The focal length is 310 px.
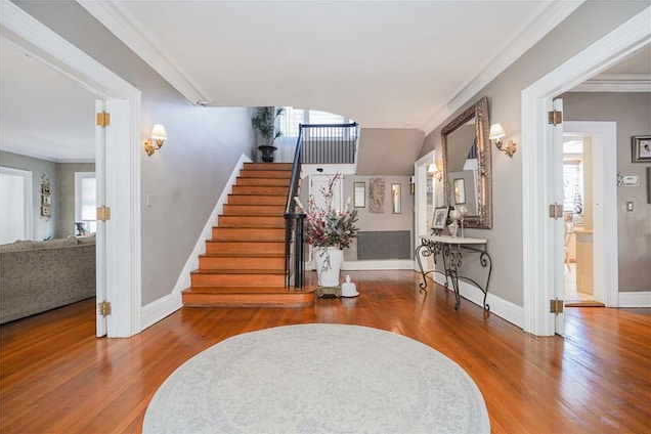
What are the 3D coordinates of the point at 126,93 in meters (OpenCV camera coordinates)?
(-1.67, -1.03, 2.57)

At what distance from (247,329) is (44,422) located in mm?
1442

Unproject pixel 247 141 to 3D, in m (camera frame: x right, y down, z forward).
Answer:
(-1.76, -1.69, 6.89)

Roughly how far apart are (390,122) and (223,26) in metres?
3.10

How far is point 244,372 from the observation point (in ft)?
6.23

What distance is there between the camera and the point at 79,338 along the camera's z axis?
101 inches

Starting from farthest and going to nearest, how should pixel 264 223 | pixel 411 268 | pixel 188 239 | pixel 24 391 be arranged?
pixel 411 268 > pixel 264 223 > pixel 188 239 > pixel 24 391

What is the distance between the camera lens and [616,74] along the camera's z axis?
3.26 meters

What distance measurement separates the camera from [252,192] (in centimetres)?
559

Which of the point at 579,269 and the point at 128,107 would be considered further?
the point at 579,269

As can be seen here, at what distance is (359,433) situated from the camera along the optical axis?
1342 mm

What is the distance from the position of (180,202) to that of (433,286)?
3683mm

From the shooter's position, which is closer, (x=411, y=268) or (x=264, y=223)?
(x=264, y=223)

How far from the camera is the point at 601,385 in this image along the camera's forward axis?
5.81ft

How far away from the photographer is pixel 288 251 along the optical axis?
147 inches

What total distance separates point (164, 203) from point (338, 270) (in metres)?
2.22

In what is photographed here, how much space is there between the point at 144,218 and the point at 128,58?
1.38 metres

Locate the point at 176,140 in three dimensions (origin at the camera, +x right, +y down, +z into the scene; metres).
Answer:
(-1.70, -0.87, 3.50)

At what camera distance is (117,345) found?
2.40 meters

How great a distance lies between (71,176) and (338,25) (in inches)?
319

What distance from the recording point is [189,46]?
8.95ft

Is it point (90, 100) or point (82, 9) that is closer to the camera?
point (82, 9)

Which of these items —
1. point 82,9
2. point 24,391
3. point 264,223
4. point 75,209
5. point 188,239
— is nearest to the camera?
point 24,391
